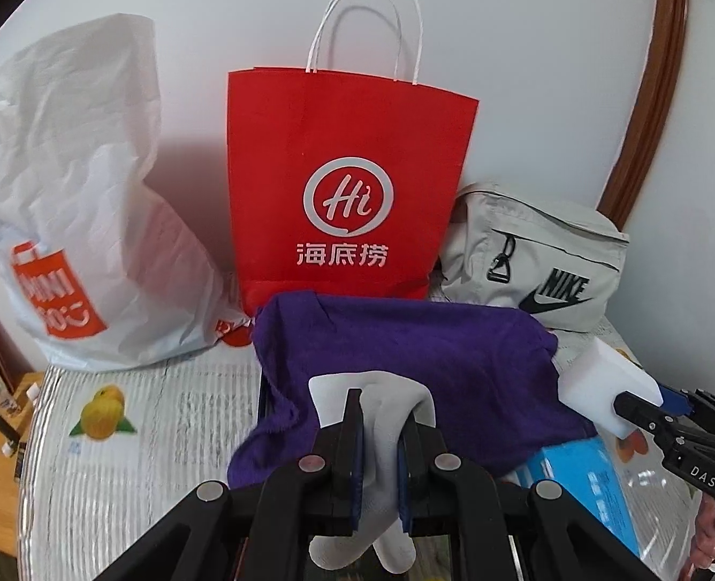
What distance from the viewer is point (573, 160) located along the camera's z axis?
48.6 centimetres

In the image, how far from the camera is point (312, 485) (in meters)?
0.07

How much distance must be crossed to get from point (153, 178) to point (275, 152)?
0.626 feet

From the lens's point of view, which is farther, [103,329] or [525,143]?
[525,143]

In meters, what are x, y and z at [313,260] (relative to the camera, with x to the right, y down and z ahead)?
(-0.046, -0.032, 0.345)

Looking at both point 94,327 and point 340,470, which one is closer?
point 340,470

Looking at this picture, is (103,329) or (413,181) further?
(413,181)

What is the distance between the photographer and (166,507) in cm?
19.6

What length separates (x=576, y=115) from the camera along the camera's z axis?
0.42m

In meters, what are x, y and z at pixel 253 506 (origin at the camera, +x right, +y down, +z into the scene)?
(-0.025, 0.049, 0.061)

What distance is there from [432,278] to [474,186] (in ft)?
0.51

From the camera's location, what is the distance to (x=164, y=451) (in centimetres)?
23.4

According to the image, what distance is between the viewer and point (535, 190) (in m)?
0.40

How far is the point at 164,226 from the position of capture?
0.25 m

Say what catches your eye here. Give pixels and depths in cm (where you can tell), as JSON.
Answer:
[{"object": "foam block", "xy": [604, 396], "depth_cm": 17.9}, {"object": "white plastic shopping bag", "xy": [77, 222]}, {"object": "white glove", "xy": [382, 425], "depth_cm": 9.5}, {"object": "purple towel", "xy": [425, 367], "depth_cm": 35.1}, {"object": "red paper bag", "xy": [344, 195], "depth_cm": 30.0}]

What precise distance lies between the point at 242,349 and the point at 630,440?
0.51 m

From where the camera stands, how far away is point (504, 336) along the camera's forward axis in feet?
1.28

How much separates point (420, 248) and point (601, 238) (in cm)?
31.1
